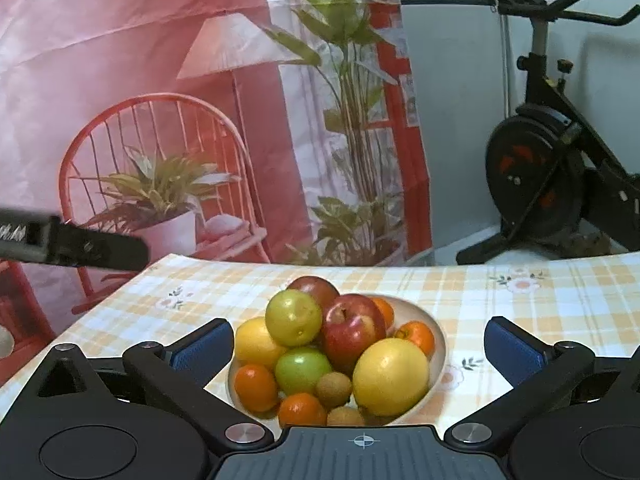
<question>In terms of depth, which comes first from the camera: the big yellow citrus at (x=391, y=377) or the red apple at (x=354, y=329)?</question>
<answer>the big yellow citrus</answer>
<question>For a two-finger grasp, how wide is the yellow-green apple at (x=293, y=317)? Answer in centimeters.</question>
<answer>approximately 4.6 cm</answer>
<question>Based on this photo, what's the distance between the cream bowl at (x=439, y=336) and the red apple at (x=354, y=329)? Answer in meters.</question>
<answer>approximately 0.076 m</answer>
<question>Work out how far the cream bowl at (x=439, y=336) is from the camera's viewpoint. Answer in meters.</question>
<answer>approximately 0.318 m</answer>
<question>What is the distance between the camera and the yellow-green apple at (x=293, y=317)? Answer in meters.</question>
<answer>approximately 0.293 m</answer>
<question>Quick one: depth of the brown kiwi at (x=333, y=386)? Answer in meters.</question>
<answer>approximately 0.264 m</answer>
